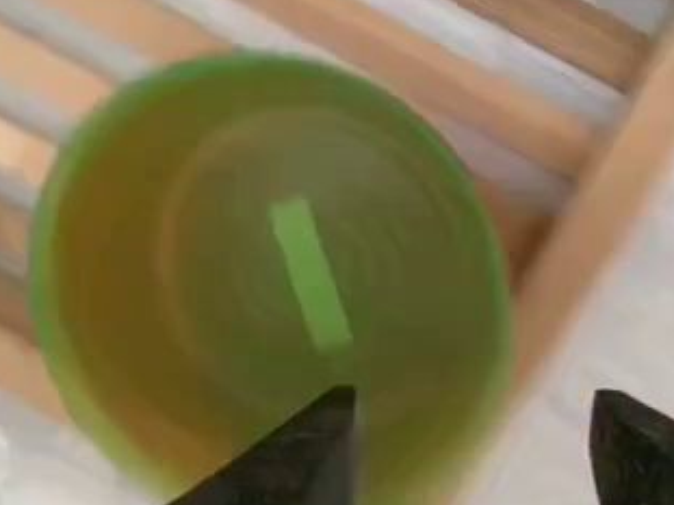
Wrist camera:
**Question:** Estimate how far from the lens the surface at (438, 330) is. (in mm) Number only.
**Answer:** 187

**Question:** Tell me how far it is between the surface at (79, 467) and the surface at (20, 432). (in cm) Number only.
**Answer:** 2.5

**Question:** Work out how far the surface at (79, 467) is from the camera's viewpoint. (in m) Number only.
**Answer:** 0.265

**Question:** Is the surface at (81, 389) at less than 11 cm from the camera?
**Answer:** no

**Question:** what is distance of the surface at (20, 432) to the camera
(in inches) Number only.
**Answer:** 10.6

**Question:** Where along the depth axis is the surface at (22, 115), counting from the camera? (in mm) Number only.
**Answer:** 233

